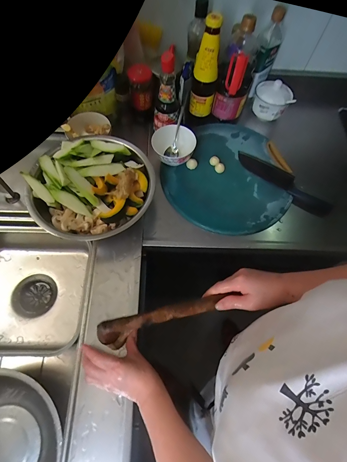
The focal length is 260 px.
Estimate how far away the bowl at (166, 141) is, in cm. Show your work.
Edge pixels: (151, 144), (196, 144)
Real span parallel to the image plane ≈ 12.0 cm
Apparent span = 196 - 151 = 45 px
Depth = focal length * real span / apparent span = 260 * 12.0 / 45 = 69.3 cm
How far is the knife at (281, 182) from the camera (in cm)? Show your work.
Edge pixels: (239, 151), (326, 215)
Real span parallel to the image plane ≈ 28.9 cm
Apparent span = sqrt((326 - 239)^2 + (215 - 151)^2) = 108 px
Depth = focal length * real span / apparent span = 260 * 28.9 / 108 = 69.6 cm
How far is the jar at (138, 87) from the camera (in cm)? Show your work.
Edge pixels: (137, 63), (144, 111)
Real span parallel to the image plane ≈ 13.0 cm
Apparent span = sqrt((144 - 137)^2 + (111 - 63)^2) = 49 px
Depth = focal length * real span / apparent span = 260 * 13.0 / 49 = 69.0 cm
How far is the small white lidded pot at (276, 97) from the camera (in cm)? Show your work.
Edge pixels: (254, 114), (286, 85)
Real span parallel to the image plane ≈ 13.0 cm
Apparent span = sqrt((286 - 254)^2 + (114 - 85)^2) = 43 px
Depth = focal length * real span / apparent span = 260 * 13.0 / 43 = 78.6 cm
